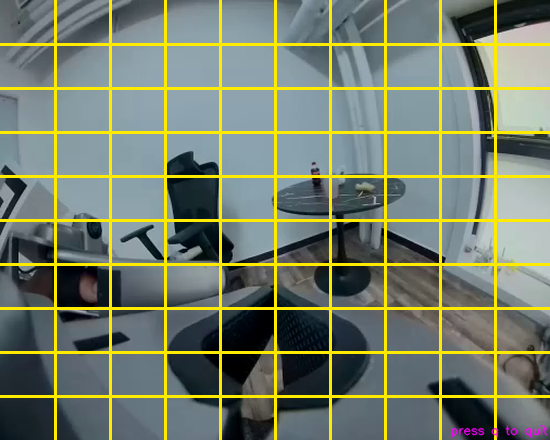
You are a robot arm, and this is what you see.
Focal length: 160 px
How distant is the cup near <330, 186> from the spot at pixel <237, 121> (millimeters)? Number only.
966
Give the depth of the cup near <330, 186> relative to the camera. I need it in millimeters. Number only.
758
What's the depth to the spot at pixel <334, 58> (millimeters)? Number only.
1175
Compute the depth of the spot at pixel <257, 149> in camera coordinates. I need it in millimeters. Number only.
1302
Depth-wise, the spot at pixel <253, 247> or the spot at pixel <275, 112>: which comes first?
spot at pixel <275, 112>
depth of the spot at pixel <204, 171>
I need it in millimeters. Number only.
962
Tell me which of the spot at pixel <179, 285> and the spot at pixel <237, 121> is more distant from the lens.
spot at pixel <237, 121>
